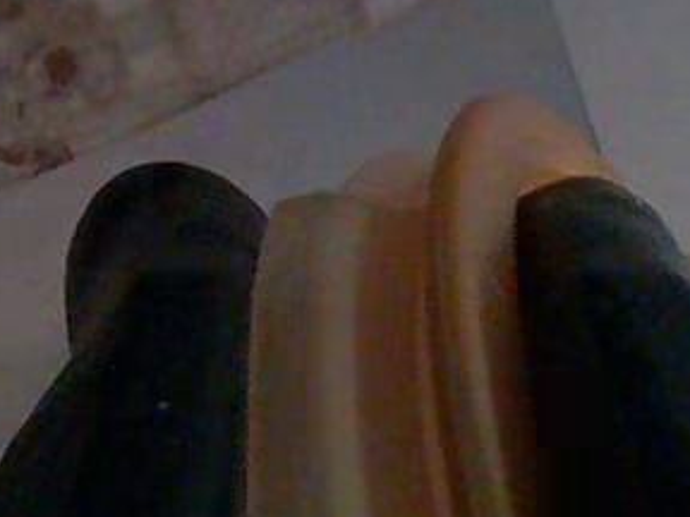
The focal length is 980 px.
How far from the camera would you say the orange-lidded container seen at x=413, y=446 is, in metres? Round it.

0.07 metres

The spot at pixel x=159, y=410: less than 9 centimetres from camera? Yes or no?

yes

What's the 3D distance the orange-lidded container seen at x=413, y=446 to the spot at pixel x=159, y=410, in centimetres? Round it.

2 centimetres

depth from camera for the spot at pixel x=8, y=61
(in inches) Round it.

25 inches

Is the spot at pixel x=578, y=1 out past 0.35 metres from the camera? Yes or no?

yes

